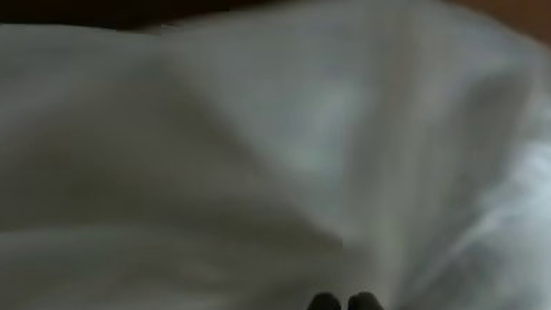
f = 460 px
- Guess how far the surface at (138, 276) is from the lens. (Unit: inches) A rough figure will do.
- 6 inches.
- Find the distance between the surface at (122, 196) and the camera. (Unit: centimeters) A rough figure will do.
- 14 centimeters.
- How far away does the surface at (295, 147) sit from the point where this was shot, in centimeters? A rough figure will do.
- 14 centimeters.
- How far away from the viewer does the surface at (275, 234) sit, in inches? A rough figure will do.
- 6 inches.
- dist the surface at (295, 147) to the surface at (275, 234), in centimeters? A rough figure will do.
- 3 centimeters.
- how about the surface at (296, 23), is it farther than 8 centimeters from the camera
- Yes.
